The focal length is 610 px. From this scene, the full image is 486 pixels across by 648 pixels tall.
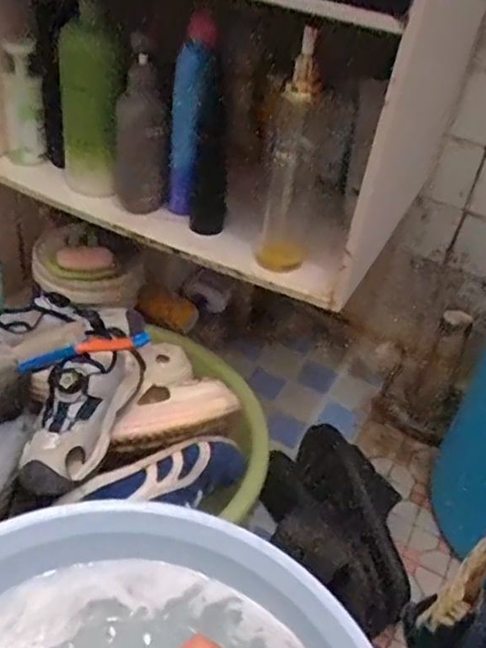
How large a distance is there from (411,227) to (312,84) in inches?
19.74

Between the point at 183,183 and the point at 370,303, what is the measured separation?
0.528m

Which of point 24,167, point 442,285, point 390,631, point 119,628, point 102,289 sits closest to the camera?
point 119,628

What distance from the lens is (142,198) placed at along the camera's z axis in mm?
849

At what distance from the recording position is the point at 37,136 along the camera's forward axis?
2.881 ft

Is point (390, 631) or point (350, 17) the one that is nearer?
point (350, 17)

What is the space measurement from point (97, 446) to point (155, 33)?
0.468m

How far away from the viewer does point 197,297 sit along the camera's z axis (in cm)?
118.1

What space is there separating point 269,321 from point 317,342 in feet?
0.338

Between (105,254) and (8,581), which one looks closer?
(8,581)

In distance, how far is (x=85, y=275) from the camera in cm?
96.5

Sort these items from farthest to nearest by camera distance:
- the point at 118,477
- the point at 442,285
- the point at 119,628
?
the point at 442,285
the point at 118,477
the point at 119,628

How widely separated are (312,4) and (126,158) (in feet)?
1.142

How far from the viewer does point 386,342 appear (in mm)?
1234

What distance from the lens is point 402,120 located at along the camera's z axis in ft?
3.207

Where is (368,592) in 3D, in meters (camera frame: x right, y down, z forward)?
(0.155, 0.331, 0.744)

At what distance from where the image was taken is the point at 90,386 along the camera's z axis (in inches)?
25.16

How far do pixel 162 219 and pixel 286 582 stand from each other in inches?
20.43

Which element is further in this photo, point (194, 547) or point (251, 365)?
point (251, 365)

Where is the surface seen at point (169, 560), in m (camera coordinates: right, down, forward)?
(-0.061, 0.195, 0.496)

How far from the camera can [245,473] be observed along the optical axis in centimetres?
83.4

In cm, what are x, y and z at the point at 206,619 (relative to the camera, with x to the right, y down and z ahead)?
(-2.9, 23.3, 47.2)

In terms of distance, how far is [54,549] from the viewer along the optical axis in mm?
479
